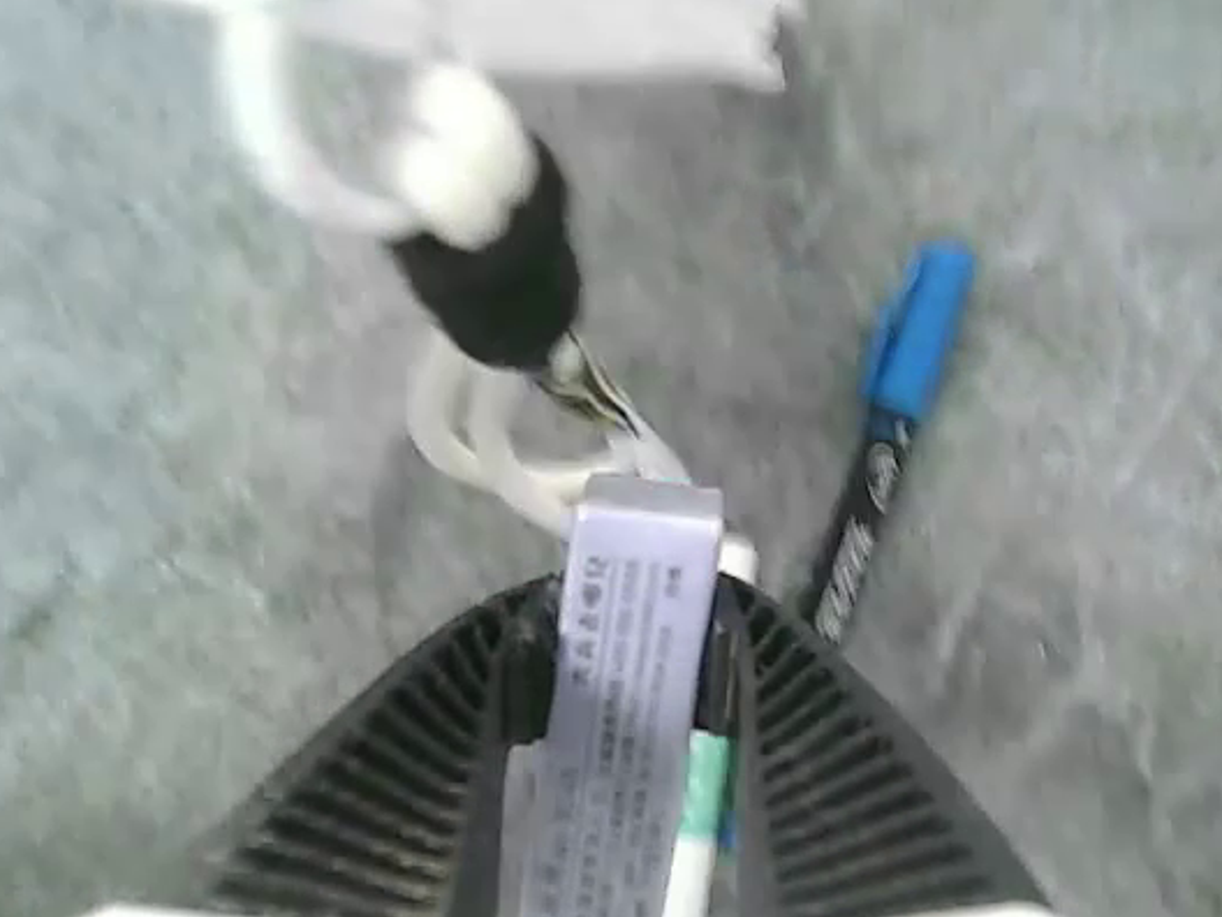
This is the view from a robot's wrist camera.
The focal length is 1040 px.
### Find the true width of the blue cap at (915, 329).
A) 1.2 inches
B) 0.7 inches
B

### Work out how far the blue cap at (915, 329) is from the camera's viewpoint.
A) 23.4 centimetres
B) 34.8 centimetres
A

